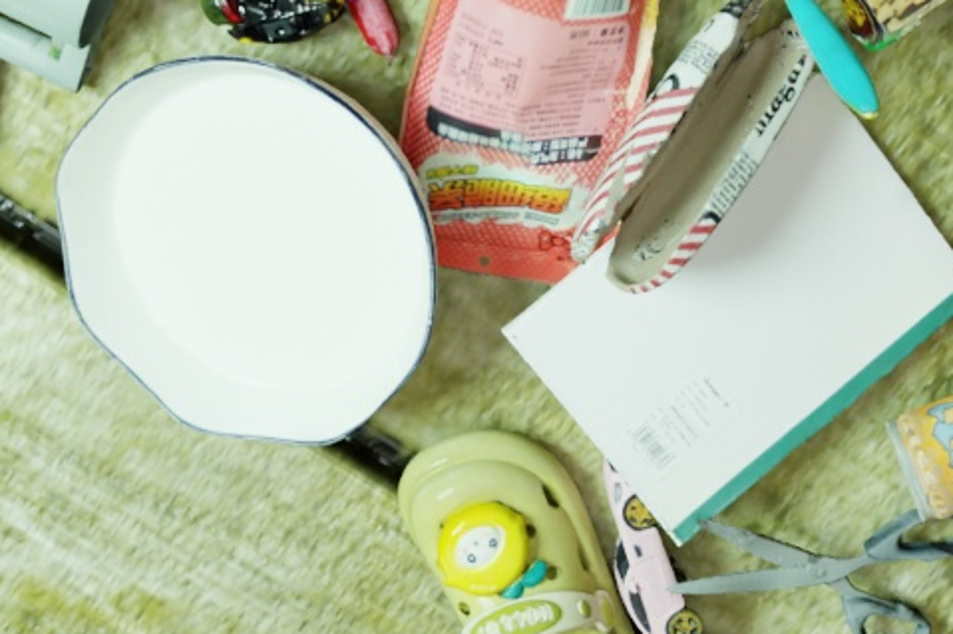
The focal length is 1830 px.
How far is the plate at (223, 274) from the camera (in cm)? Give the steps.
Opposite edges: (245, 58), (245, 437)
True size ≈ 19.0 cm
Size in the image = 437 - 58 = 379 px
Distance = focal length · true size / size in the image = 1830 · 19.0 / 379 = 91.7 cm
